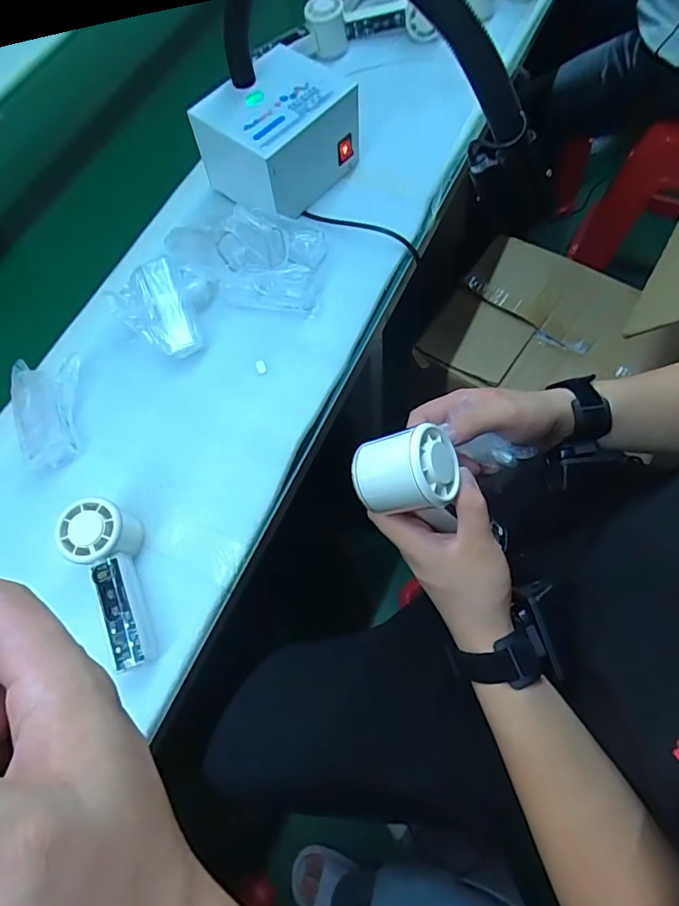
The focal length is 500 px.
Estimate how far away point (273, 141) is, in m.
0.565
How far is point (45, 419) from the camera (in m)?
0.523
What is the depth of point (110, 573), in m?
0.419
